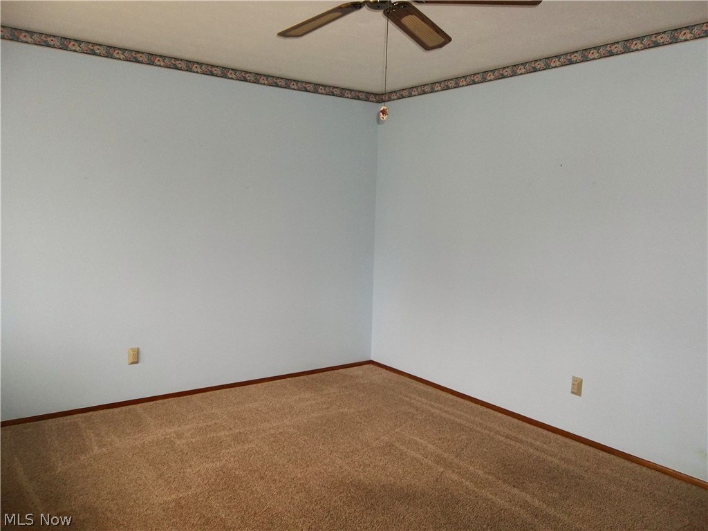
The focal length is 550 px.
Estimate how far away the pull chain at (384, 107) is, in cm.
196.3
